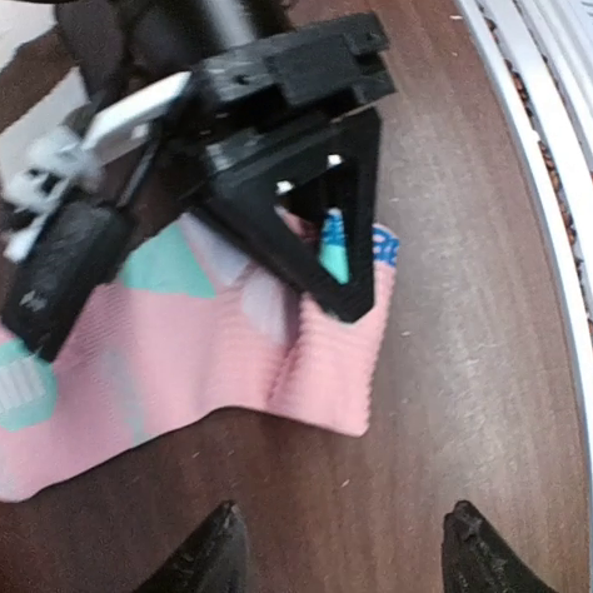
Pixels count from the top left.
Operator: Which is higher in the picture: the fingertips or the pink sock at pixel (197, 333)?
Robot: In the picture, the pink sock at pixel (197, 333) appears higher than the fingertips.
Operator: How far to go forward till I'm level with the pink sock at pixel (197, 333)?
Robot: That'd be 99 millimeters.
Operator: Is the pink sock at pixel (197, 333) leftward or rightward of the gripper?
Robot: Left for the pink sock at pixel (197, 333).
